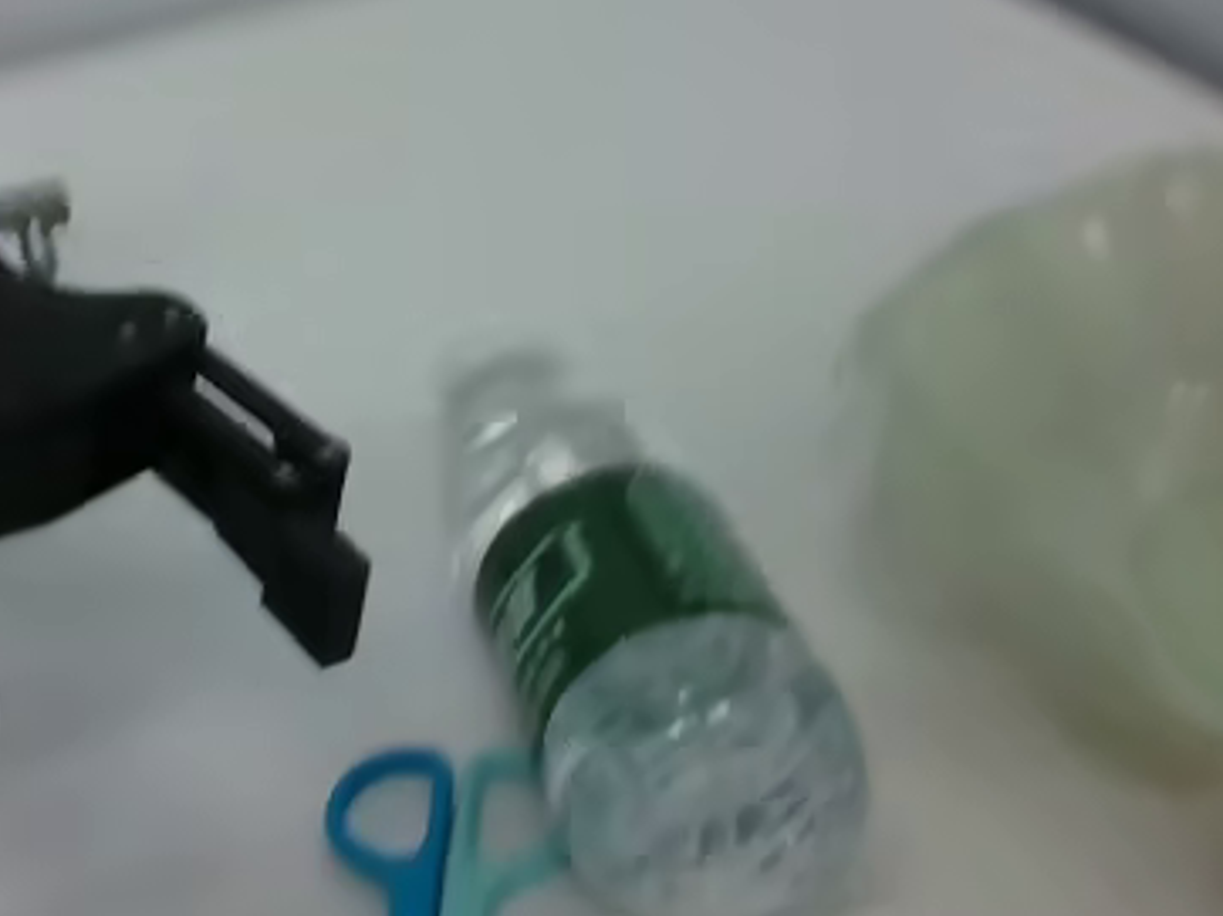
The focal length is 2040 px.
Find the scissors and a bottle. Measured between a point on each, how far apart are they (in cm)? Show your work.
Scissors: at (444, 894), depth ≈ 40.7 cm
Bottle: at (690, 725), depth ≈ 37.2 cm
Gap in the image plane ≈ 6.0 cm
Depth gap = 40.7 - 37.2 = 3.5 cm
Total distance = sqrt(gap in the image plane^2 + depth gap^2) = sqrt(6.0^2 + 3.5^2) = 6.9 cm
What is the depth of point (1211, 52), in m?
0.697
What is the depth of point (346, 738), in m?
0.459
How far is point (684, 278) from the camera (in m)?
0.619
